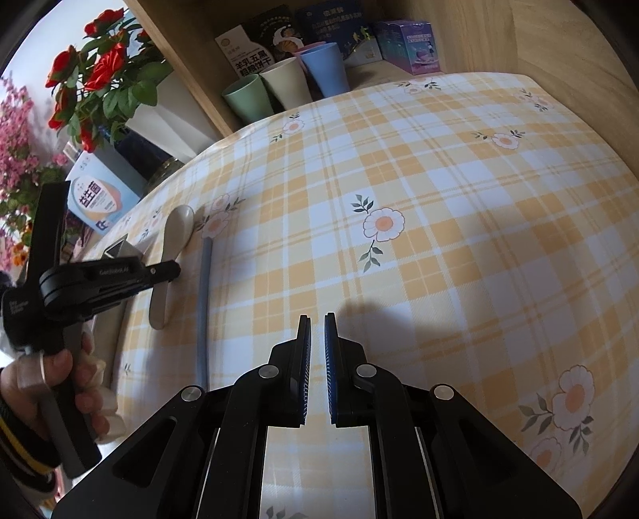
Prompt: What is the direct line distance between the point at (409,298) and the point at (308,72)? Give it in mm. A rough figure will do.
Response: 417 mm

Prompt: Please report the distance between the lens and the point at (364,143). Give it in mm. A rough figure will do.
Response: 229 mm

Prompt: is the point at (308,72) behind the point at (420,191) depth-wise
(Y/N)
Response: Y

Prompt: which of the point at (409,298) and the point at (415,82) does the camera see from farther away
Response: the point at (415,82)

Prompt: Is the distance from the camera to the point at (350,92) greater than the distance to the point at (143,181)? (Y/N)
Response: N

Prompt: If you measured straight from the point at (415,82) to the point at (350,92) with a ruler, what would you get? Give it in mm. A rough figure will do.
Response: 104 mm

